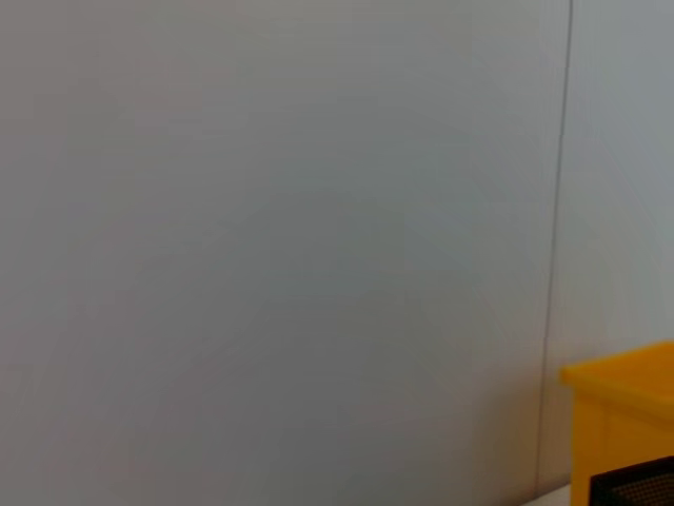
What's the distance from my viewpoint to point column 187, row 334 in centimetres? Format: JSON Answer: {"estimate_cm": 33.7}
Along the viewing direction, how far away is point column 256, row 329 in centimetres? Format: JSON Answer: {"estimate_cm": 35.7}
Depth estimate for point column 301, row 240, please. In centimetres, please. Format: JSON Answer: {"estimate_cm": 36.4}
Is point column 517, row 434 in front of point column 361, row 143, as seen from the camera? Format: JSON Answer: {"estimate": false}
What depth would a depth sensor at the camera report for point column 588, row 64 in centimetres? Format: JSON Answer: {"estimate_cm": 47.3}
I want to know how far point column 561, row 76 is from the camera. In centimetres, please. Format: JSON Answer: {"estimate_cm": 45.9}
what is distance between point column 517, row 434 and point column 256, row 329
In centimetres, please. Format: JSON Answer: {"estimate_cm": 24.0}
